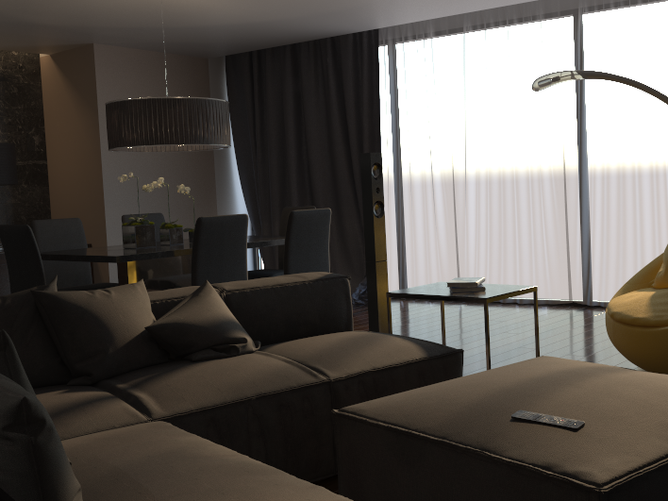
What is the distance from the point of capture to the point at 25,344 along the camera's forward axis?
308cm

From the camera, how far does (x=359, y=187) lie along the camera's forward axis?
8.00 metres

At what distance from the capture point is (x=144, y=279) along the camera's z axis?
560 cm

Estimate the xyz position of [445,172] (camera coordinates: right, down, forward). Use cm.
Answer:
(103, -72, 756)

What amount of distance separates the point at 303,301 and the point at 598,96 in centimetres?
383

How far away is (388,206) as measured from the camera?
26.4 feet

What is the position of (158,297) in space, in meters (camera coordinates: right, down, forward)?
(-0.73, 0.20, 3.61)

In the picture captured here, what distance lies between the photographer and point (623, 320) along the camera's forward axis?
4.15 metres

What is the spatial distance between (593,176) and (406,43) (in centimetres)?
222

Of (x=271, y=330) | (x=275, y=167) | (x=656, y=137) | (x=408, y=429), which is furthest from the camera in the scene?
(x=275, y=167)

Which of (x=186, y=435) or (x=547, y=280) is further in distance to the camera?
(x=547, y=280)

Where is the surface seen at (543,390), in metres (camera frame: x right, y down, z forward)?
(0.64, 0.42, 2.47)

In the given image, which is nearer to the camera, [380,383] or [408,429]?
[408,429]

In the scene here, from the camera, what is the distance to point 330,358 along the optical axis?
129 inches

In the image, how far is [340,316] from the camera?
4.06 meters

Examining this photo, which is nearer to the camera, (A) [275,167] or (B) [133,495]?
(B) [133,495]

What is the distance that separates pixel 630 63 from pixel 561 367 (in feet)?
14.4

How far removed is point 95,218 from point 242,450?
5.54 m

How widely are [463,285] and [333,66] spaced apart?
14.9 feet

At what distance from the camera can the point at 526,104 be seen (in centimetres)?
704

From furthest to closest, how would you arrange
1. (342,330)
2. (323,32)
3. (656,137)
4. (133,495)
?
(323,32) → (656,137) → (342,330) → (133,495)

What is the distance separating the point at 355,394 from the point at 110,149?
3.16 m

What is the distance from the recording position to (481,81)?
727cm
